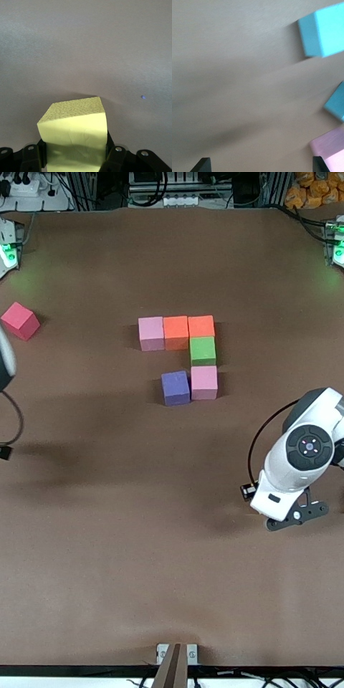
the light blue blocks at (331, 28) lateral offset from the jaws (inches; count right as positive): +3.4
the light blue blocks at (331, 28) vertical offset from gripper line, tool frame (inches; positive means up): +5.5
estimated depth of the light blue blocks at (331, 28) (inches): 8.8
